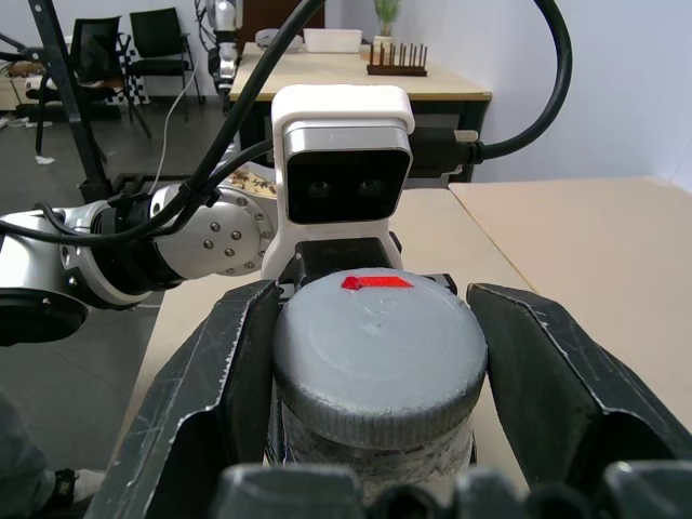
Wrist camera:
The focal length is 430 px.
From the camera, how far is the lid @ column 376, row 362? 82 millimetres
depth of the point at column 358, row 95 140 millimetres
Estimate the camera's range to the point at column 455, row 217. 604 millimetres
Please compare the point at column 253, row 264 and the point at column 524, row 328 and say which is nearer to the camera. the point at column 524, row 328
What is the distance between the camera and the point at column 382, row 130? 136 millimetres
Is the distance from the camera to the point at column 120, row 256 smaller than the distance from the camera to the point at column 191, row 343? Write 1 for yes and 0 for no. 0
